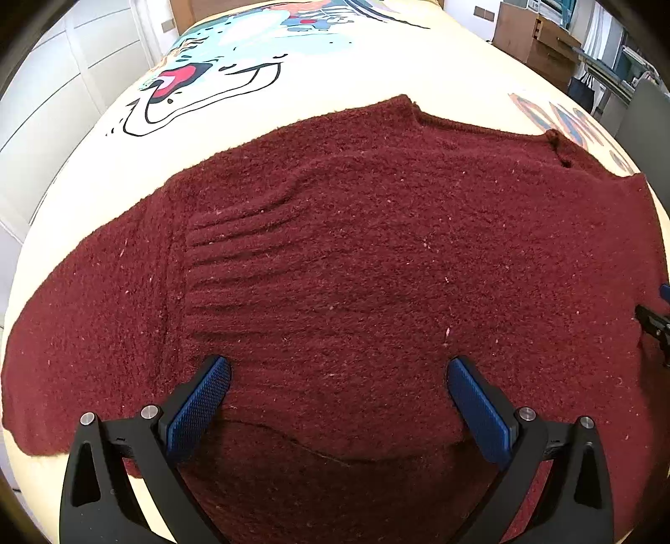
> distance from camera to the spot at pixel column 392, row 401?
9.0cm.
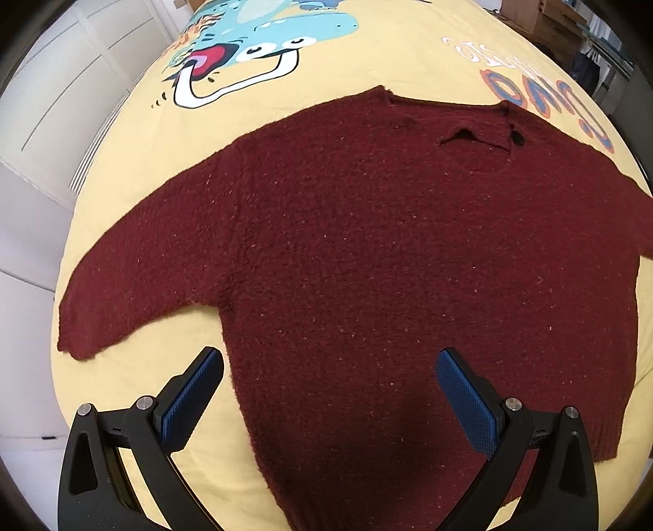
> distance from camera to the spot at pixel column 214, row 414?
18.6cm.
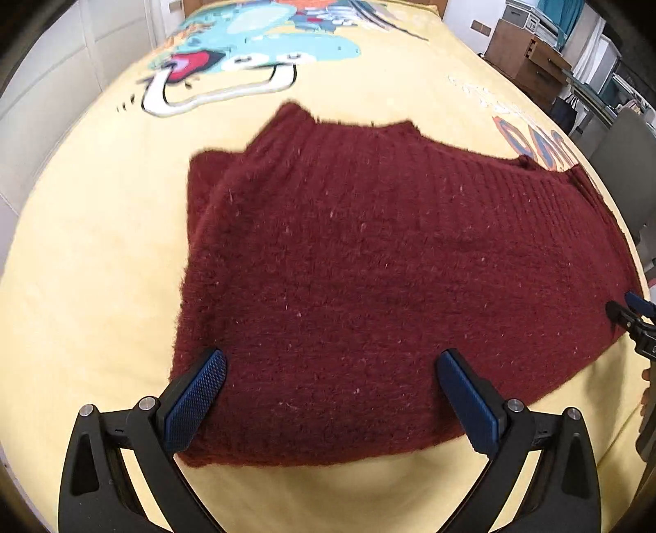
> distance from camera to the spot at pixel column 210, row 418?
9.4cm.
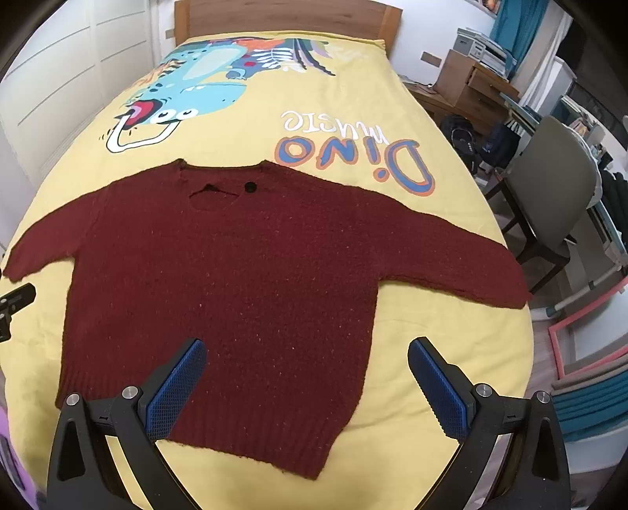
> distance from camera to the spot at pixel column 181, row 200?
36.0cm.
